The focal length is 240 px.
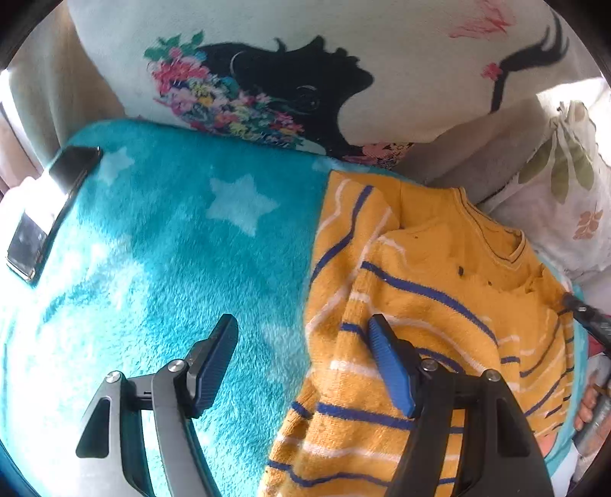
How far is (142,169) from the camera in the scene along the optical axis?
0.547 ft

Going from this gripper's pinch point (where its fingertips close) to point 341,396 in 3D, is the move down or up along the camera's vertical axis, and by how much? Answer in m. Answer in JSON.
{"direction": "down", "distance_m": 0.032}

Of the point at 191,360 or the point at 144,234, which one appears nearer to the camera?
the point at 191,360

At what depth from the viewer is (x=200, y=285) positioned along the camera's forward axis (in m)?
0.139

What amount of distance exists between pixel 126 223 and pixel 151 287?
6.1 centimetres

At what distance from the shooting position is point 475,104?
10.2 cm

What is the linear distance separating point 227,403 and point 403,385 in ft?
0.328

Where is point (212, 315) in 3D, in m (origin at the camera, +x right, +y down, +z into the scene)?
(-0.055, 0.037, 0.133)

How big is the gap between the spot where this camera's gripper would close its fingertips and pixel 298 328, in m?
0.015

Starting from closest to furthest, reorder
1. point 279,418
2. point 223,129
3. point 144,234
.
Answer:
point 279,418
point 144,234
point 223,129

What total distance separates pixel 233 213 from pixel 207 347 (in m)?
0.110

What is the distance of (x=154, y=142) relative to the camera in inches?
7.14

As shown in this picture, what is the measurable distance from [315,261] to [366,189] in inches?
2.60

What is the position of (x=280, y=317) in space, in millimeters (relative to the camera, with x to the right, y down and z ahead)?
(-14, 38, 142)

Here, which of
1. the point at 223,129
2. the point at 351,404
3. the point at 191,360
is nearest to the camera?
the point at 191,360

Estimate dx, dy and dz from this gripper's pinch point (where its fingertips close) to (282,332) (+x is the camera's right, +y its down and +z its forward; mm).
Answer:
(-12, 12, 8)

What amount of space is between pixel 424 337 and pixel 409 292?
0.097 feet

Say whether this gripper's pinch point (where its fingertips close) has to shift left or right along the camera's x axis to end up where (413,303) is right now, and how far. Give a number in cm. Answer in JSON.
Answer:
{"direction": "right", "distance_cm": 6.6}

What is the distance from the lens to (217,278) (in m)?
0.144

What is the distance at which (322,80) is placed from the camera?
10.6cm

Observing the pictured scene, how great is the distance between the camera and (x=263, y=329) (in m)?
0.136

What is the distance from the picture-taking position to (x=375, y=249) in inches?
5.57

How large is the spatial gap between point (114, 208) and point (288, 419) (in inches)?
7.98

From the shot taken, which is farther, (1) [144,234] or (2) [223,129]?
(2) [223,129]

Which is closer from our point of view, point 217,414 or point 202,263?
point 217,414

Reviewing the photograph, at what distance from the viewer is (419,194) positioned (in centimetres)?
20.0

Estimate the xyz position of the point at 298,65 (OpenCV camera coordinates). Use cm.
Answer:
(-0.2, -10.2, 9.6)
